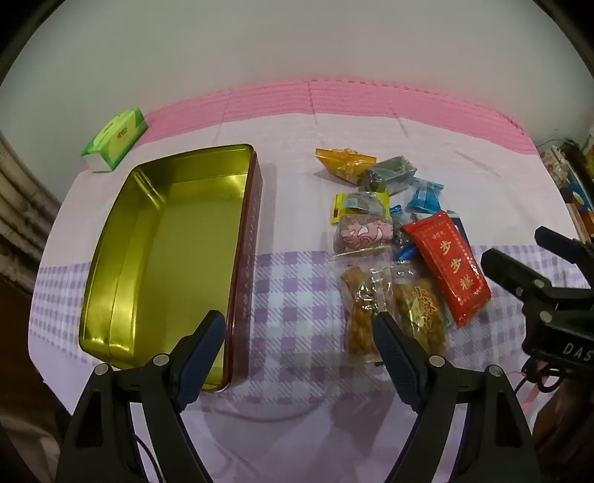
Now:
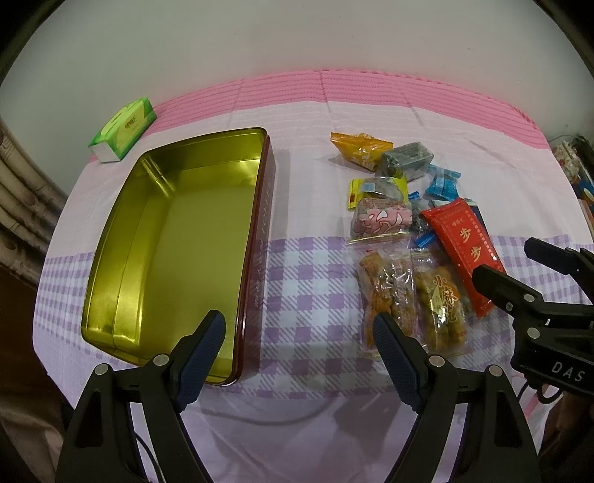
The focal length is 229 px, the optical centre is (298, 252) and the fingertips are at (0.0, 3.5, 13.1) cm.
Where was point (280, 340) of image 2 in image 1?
[267, 349]
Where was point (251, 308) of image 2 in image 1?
[239, 320]
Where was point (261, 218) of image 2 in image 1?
[248, 233]
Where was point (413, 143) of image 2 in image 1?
[396, 158]
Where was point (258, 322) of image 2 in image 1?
[246, 332]
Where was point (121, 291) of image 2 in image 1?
[115, 302]
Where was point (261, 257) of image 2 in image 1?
[248, 271]
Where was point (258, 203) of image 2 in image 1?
[245, 218]
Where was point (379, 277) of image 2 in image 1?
[360, 290]
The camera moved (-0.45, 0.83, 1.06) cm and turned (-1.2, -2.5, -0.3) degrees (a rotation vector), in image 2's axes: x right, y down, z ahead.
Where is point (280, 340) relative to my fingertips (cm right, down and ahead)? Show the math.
Same point in image 1: (267, 349)
Lens distortion: small
With the camera's turn undone = (267, 349) rotated by (1.2, 2.5, 0.3) degrees = (277, 343)
Disparity in x = 277 - 280 = -3 px, too small to triangulate
Depth by eye: about 17.2 cm
Right of the camera: about -1.4 cm
Down from the camera: about 7.0 cm
Offset = (right, down, depth) - fingertips = (-1.4, 7.0, 17.2) - (0.0, 3.5, 13.1) = (-1.4, 3.5, 4.1) cm
If I closed now, would that point be between the fingertips? no
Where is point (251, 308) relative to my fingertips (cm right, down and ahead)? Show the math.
Same point in image 1: (239, 320)
Lens distortion: small
With the camera's turn undone = (239, 320) rotated by (1.2, 2.5, 0.3) degrees = (250, 314)
Disparity in y = 314 - 308 = 6 px, too small to triangulate
Depth by eye: about 16.0 cm
Right of the camera: about -3.3 cm
Down from the camera: about 4.1 cm
Offset = (right, down, depth) - fingertips = (-3.3, 4.1, 16.0) - (0.0, 3.5, 13.1) = (-3.3, 0.6, 2.9) cm
If I closed now, would that point be between the fingertips? no
